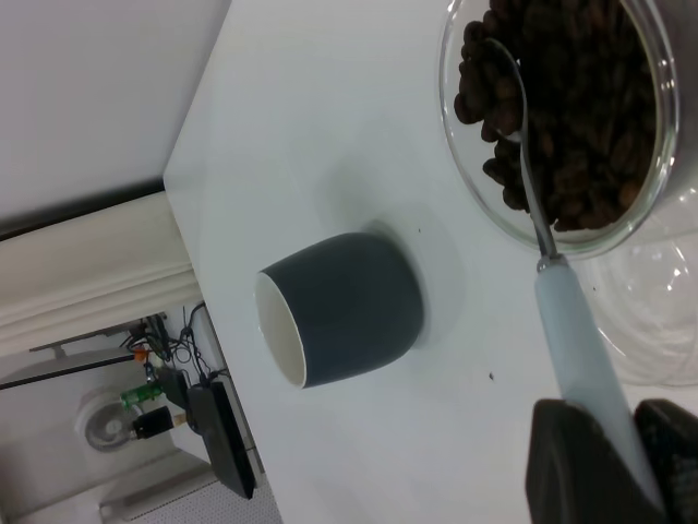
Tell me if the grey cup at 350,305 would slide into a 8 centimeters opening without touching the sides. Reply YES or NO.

NO.

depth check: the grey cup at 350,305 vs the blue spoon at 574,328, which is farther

Checking the grey cup at 350,305 against the blue spoon at 574,328, the farther from the camera turns out to be the grey cup.

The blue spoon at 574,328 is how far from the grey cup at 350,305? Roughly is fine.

The grey cup at 350,305 and the blue spoon at 574,328 sit about 27 centimeters from each other.

